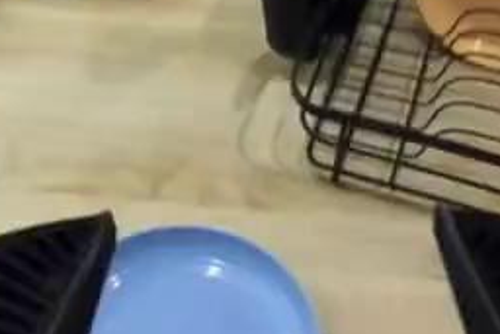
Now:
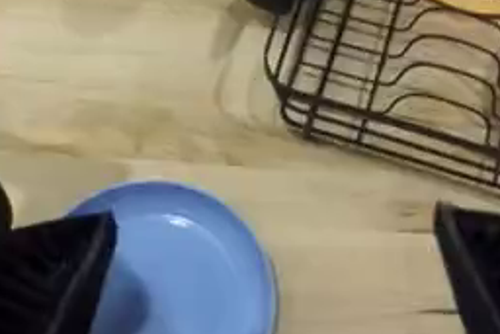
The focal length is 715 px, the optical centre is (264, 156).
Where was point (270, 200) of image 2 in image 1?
[298, 245]
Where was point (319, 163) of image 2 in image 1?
[350, 208]
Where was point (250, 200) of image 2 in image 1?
[276, 244]
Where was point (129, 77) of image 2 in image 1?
[150, 124]
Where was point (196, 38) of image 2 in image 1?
[219, 89]
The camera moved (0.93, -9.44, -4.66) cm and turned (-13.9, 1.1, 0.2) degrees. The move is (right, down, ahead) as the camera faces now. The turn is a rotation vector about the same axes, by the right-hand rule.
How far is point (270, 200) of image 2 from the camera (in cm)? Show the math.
Same point in image 1: (298, 245)
Lens distortion: small
Corrected for the turn = (298, 245) rotated by (13.9, -1.1, -0.2) degrees = (284, 71)
Parallax in y = 71 − 200 = -129 px
Pixels from centre = 71 − 156 = -85 px
Depth = (focal length × move down − pixels from centre × move ahead) ÷ parallax = (715 × (-9.44) − (-85) × (-4.66)) ÷ (-129) = (-6749.6 − 396.1) ÷ (-129) = -7145.7 ÷ (-129) = 55.4 cm
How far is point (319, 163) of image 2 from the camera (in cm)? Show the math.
Same point in image 1: (350, 208)
Lens distortion: small
Corrected for the turn = (350, 208) rotated by (13.9, -1.1, -0.2) degrees = (337, 33)
Parallax in y = 33 − 163 = -130 px
Pixels from centre = 33 − 156 = -123 px
Depth = (focal length × move down − pixels from centre × move ahead) ÷ parallax = (715 × (-9.44) − (-123) × (-4.66)) ÷ (-130) = (-6749.6 − 573.18) ÷ (-130) = -7322.78 ÷ (-130) = 56.3 cm
